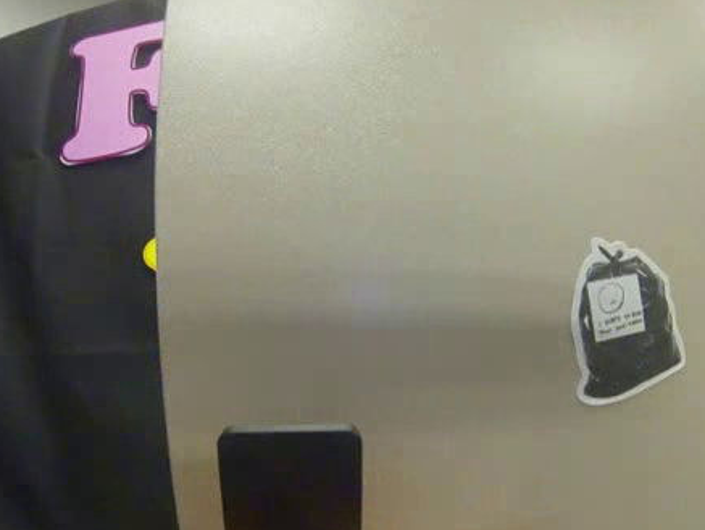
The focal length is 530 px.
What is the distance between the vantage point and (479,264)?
14.0 cm

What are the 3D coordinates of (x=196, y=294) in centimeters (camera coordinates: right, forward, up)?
(-4.2, 13.4, -0.8)

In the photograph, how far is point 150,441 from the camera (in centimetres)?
73.0

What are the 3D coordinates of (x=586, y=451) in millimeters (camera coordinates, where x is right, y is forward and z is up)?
(73, 134, -59)

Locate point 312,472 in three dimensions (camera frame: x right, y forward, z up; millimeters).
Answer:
(-8, 101, -50)

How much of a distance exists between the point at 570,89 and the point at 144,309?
73.2cm

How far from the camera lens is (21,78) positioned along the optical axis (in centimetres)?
77.7

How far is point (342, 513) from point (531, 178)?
115mm

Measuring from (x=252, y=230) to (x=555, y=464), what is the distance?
117 mm

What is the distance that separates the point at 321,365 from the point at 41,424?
0.799m

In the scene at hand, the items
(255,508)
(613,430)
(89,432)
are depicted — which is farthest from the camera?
(89,432)

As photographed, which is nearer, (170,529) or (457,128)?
(457,128)

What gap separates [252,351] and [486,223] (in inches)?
3.01

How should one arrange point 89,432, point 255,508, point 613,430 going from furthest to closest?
point 89,432 > point 613,430 > point 255,508

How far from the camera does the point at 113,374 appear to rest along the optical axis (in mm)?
718

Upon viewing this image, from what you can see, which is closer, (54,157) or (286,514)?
(286,514)

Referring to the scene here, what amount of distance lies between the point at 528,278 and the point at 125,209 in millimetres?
767

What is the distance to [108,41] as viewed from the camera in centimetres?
80.2

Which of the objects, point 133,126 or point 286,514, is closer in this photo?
point 286,514

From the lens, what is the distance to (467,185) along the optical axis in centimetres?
14.3

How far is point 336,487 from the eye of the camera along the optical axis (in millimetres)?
101

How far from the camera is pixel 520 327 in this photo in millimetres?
138

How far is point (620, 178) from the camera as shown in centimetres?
14.4
